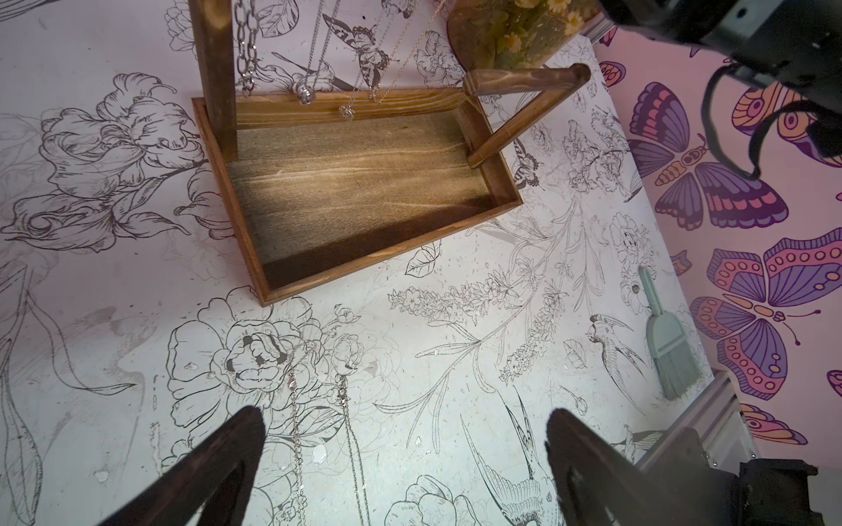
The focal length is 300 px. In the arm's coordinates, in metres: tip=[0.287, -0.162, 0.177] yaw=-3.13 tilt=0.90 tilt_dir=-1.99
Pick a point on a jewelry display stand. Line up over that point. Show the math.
Jewelry display stand: at (337, 192)
Going straight down, the gripper lands at: (310, 388)
Gap right in the picture ≈ 0.008 m
Gap up in the picture ≈ 0.164 m
Picture right, in the arm's axes = (cos(yaw), sin(yaw)) = (cos(-3.13), sin(-3.13)) = (-1.000, -0.012)
Picture up, in the arm's axes = (-sin(yaw), cos(yaw)) = (0.012, -1.000)
Move = gap right × picture right + gap up × picture up = 0.008 × (-1.000, -0.012) + 0.164 × (0.012, -1.000) = (-0.006, -0.164) m
Target = tip + move = (0.287, -0.162) + (-0.006, -0.164) = (0.281, -0.326) m
Distance to move = √((-0.006)² + (-0.164)²) = 0.164 m
Lined up before the move (within 0.02 m)? 0.164 ≥ 0.02, so no
